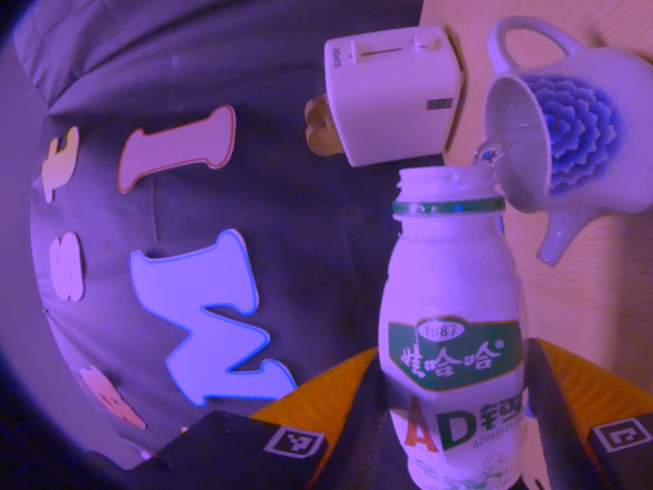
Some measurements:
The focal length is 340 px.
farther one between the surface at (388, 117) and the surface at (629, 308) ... the surface at (388, 117)
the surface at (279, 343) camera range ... 0.57 metres
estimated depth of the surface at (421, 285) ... 0.10 metres
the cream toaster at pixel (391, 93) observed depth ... 0.32 metres
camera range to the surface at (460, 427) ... 0.10 metres
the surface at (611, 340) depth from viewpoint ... 0.16 metres
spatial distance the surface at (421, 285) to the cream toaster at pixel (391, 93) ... 0.30 metres
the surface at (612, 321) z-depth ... 0.15 metres
